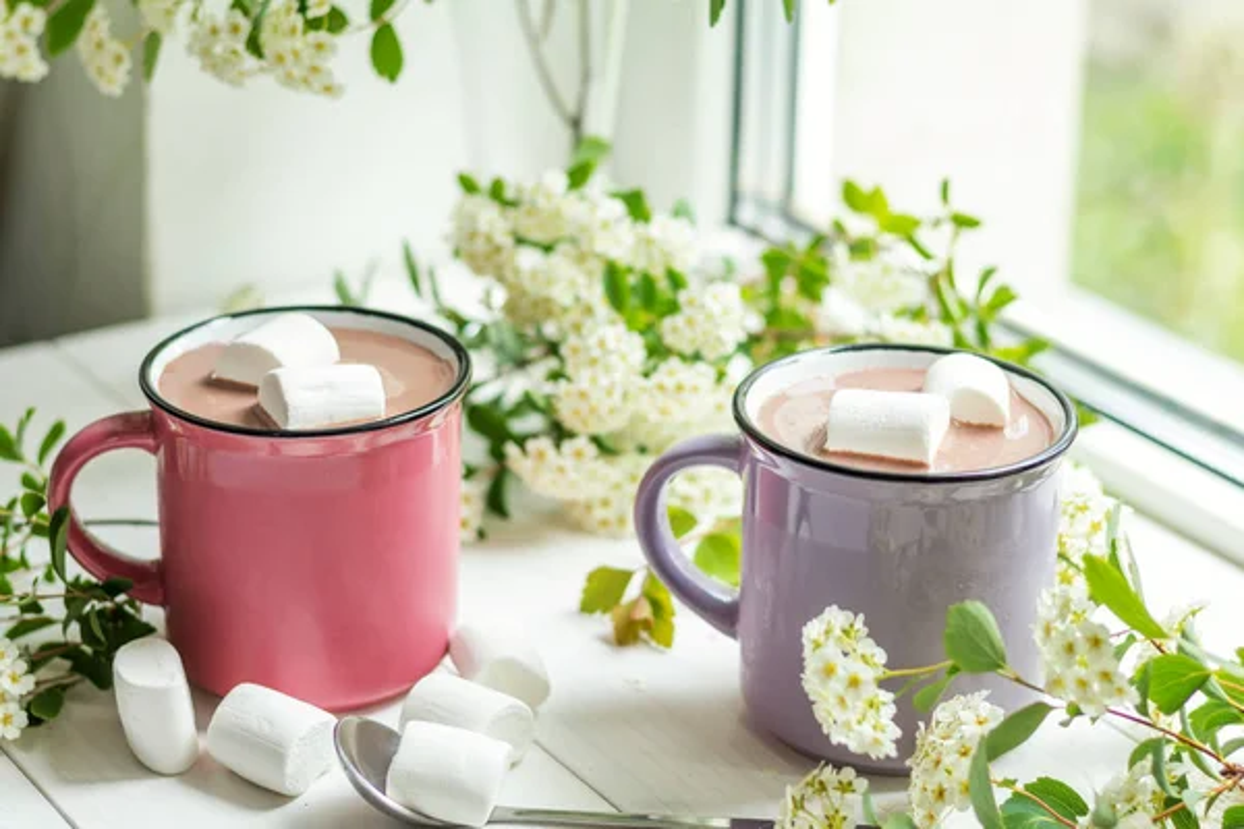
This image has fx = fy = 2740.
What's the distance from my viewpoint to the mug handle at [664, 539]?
0.73 m
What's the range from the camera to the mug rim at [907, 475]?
0.65 m
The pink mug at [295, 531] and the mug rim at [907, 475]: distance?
0.16 m
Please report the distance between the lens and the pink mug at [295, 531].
0.69 m
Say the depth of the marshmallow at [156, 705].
0.68 m
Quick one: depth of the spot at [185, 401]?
0.70 m
